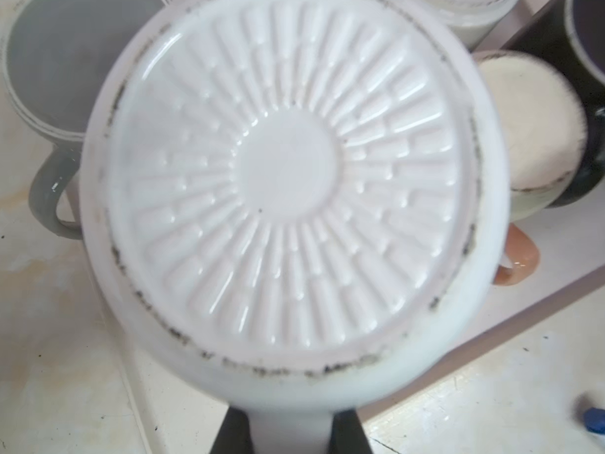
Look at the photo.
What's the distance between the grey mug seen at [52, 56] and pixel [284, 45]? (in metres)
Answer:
0.119
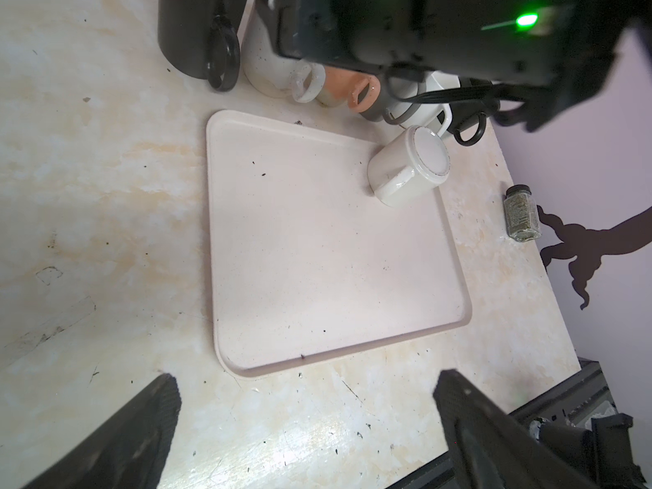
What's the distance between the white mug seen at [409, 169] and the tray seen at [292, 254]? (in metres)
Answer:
0.180
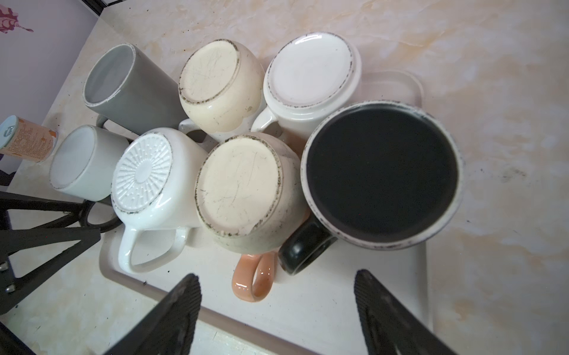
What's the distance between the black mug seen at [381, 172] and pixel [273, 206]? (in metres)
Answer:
0.064
